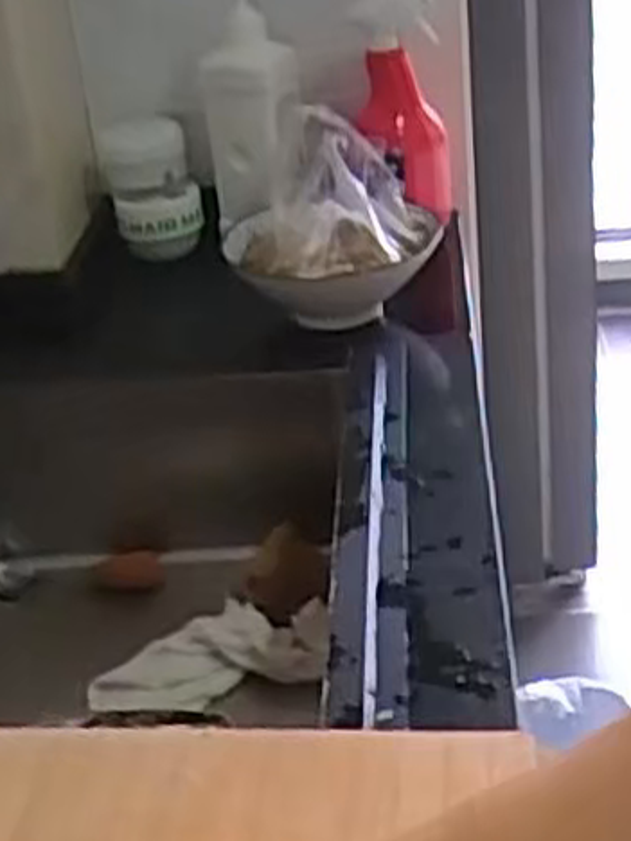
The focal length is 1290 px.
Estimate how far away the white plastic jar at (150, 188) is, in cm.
128.6
